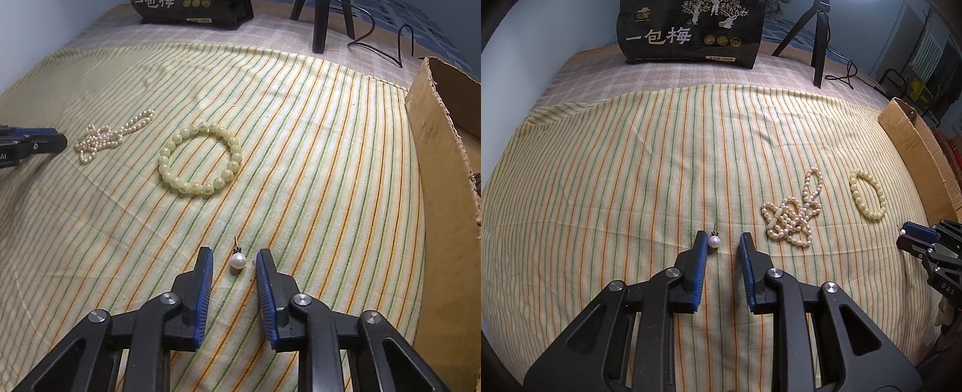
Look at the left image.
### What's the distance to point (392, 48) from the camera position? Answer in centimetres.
Roughly 27.4 centimetres.

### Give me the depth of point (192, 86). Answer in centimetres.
Roughly 20.7 centimetres.

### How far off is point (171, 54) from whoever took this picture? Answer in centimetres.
Roughly 24.6 centimetres.

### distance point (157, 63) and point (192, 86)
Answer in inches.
Roughly 3.3 inches.

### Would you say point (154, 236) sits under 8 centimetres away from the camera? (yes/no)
No.

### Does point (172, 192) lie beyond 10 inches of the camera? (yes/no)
No.

